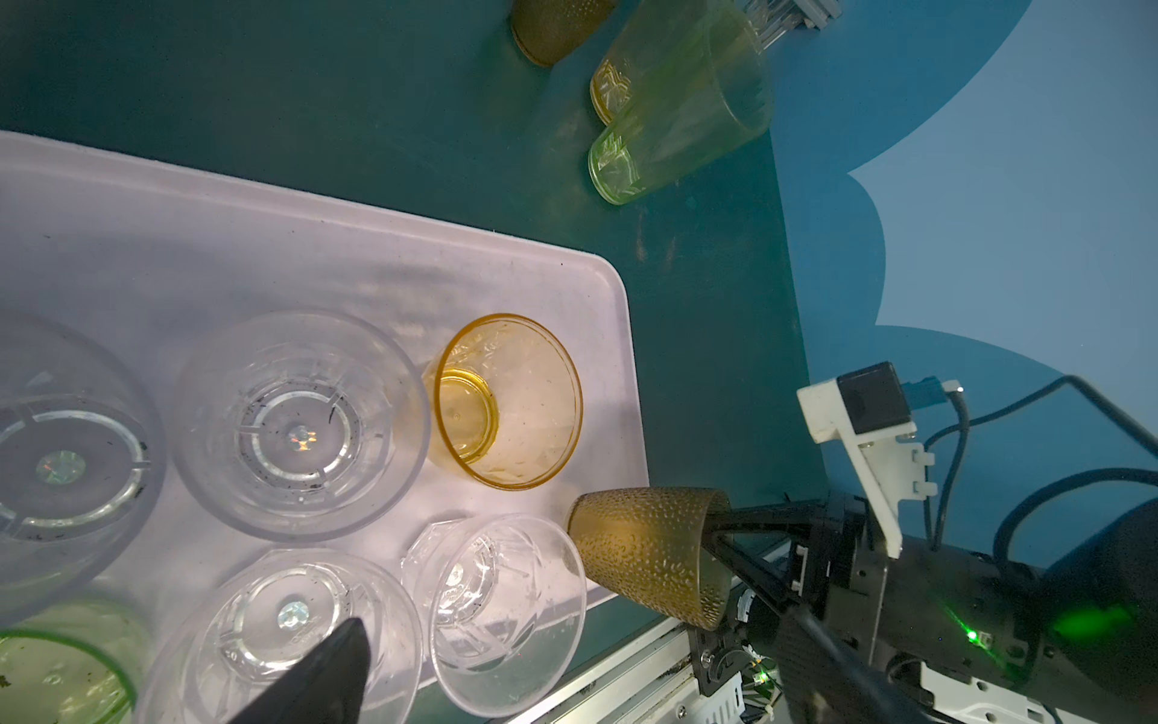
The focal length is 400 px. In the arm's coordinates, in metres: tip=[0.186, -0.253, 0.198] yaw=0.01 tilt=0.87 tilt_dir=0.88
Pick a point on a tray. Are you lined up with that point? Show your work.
Tray: at (151, 252)
Going straight down, the gripper lands at: (377, 537)
Gap right in the image ~ -0.108 m
Gap up in the image ~ 0.131 m
Image right, in the arm's axes = (cos(yaw), sin(yaw)) = (cos(0.01), sin(0.01)) = (1.000, 0.010)
Image up, in the arm's axes = (-sin(yaw), cos(yaw)) = (-0.010, 1.000)
Move = gap right * image right + gap up * image up = -0.108 * (1.000, 0.010) + 0.131 * (-0.010, 1.000) = (-0.109, 0.130) m
Goal = tip + move = (0.186, -0.253) + (-0.109, 0.130) = (0.077, -0.123) m
Length of the move = sqrt((-0.109)**2 + 0.130**2) = 0.170 m
Lined up (within 0.02 m)? 0.170 >= 0.02, so no
